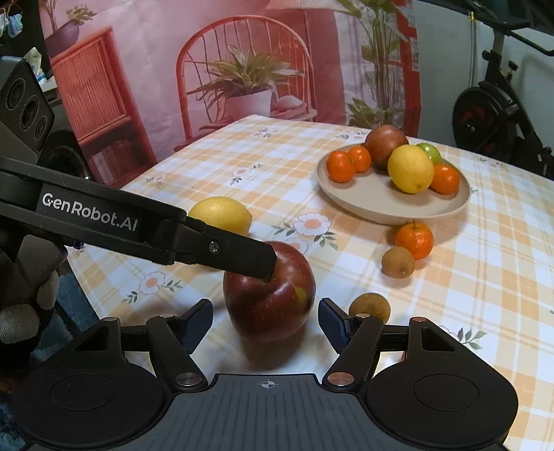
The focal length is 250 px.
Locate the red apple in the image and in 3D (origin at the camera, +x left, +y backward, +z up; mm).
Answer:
[269,288], at (-2, -129, -23)

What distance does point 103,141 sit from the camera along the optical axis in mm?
599

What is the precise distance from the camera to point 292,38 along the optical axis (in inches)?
23.05

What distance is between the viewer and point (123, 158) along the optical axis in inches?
25.69

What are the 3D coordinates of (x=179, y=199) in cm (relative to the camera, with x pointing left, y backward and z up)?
(12.5, -36.4, 6.3)

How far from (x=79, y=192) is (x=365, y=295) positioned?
169mm

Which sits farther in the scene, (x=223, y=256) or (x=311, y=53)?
(x=311, y=53)

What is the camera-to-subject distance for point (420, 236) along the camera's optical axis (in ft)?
0.62

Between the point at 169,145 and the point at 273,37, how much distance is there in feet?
1.46

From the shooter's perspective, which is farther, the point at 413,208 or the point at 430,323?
the point at 413,208

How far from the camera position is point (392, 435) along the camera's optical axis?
0.120 ft

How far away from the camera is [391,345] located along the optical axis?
83 millimetres

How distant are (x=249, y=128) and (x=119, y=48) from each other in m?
0.44

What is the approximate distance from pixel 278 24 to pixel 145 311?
779mm

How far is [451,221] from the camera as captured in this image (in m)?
0.23

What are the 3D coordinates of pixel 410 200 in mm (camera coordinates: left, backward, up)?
(-167, -261, 48)

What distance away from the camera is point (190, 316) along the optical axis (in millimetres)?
104

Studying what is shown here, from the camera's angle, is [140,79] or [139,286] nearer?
[139,286]
